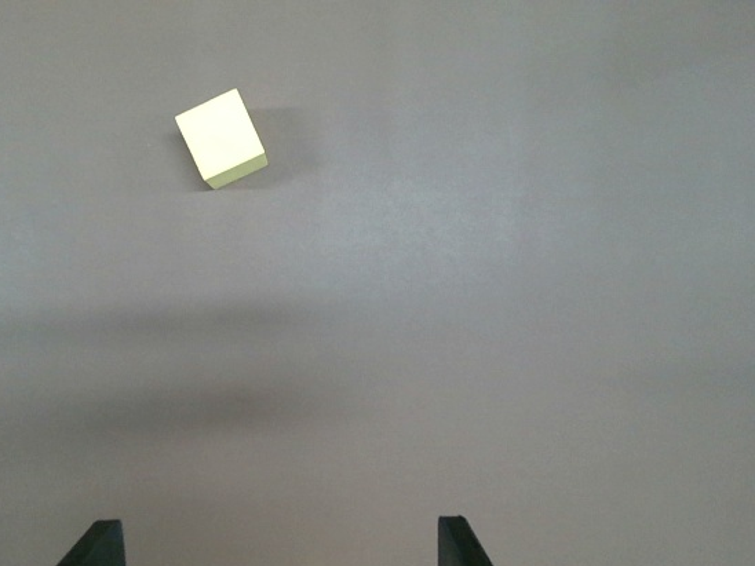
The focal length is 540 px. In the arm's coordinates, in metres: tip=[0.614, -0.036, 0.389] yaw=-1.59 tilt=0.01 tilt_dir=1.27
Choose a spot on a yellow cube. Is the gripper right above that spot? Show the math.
Yellow cube: pixel (218, 130)
Going straight down, the gripper lands at: (308, 347)
Error right in the picture: about -0.075 m
Error up in the picture: about 0.204 m
Picture right, in the arm's axes = (cos(yaw), sin(yaw)) = (cos(-1.59), sin(-1.59)) = (-0.019, -1.000)
Picture up, in the arm's axes = (-sin(yaw), cos(yaw)) = (1.000, -0.019)
Move = error right * picture right + error up * picture up = -0.075 * (-0.019, -1.000) + 0.204 * (1.000, -0.019) = (0.205, 0.071) m
New position = tip + move = (0.614, -0.036) + (0.205, 0.071) = (0.819, 0.035) m
Length of the move = sqrt(0.205^2 + 0.071^2) = 0.217 m
Lined up (within 0.02 m)? 0.217 >= 0.02, so no
